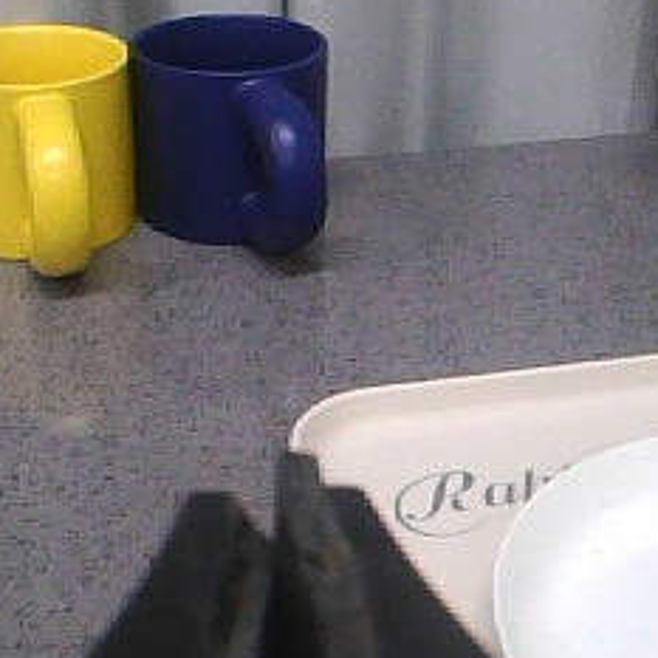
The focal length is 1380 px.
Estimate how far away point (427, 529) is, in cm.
43.0
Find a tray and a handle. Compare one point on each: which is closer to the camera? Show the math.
Tray: at (450, 456), depth: about 46.5 cm
Handle: at (43, 117), depth: about 56.0 cm
Compare the depths: 46.5 < 56.0
Closer: tray
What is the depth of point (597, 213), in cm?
64.3
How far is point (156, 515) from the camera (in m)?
0.438
